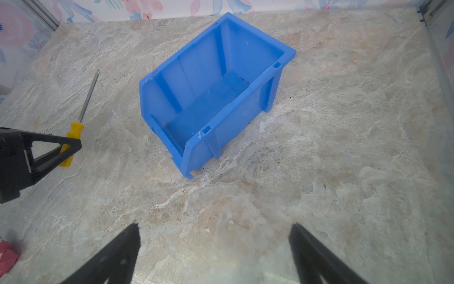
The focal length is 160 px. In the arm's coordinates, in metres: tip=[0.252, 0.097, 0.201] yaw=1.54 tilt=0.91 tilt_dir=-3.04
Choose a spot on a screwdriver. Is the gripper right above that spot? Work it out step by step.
Screwdriver: at (74, 130)
Spot straight below the gripper: (233, 224)
Error right in the picture: about -0.242 m
Error up in the picture: about 0.132 m
Picture right, in the arm's axes = (cos(yaw), sin(yaw)) = (cos(1.54), sin(1.54)) = (0.031, 1.000)
Picture up, in the arm's axes = (-sin(yaw), cos(yaw)) = (-1.000, 0.031)
Move = error right * picture right + error up * picture up = -0.242 * (0.031, 1.000) + 0.132 * (-1.000, 0.031) = (-0.140, -0.238) m
Goal = tip + move = (0.252, 0.097) + (-0.140, -0.238) = (0.112, -0.141) m
Length of the move = sqrt((-0.140)^2 + (-0.238)^2) = 0.276 m
Lined up (within 0.02 m)? 0.276 >= 0.02, so no
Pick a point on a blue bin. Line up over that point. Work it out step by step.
Blue bin: at (211, 98)
Spot straight below the gripper: (233, 224)
Error right in the picture: about -0.037 m
Error up in the picture: about 0.241 m
Picture right, in the arm's axes = (cos(yaw), sin(yaw)) = (cos(1.54), sin(1.54)) = (0.031, 1.000)
Picture up, in the arm's axes = (-sin(yaw), cos(yaw)) = (-1.000, 0.031)
Move = error right * picture right + error up * picture up = -0.037 * (0.031, 1.000) + 0.241 * (-1.000, 0.031) = (-0.242, -0.030) m
Goal = tip + move = (0.252, 0.097) + (-0.242, -0.030) = (0.010, 0.067) m
Length of the move = sqrt((-0.242)^2 + (-0.030)^2) = 0.244 m
Lined up already (within 0.02 m)? 0.244 >= 0.02, so no
